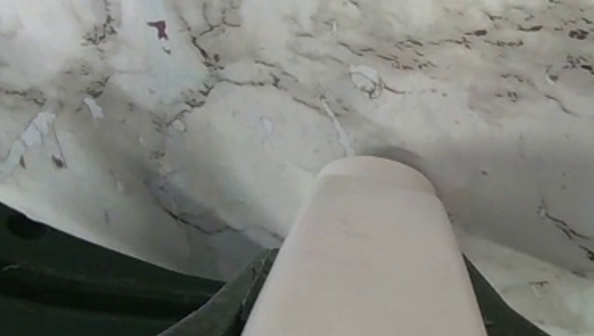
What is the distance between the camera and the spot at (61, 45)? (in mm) 216 millimeters
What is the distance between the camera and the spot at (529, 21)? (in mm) 126 millimeters
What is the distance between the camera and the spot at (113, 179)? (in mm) 234 millimeters
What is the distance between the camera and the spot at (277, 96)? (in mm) 174 millimeters
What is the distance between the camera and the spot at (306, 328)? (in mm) 89 millimeters
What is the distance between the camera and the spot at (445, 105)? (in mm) 146 millimeters
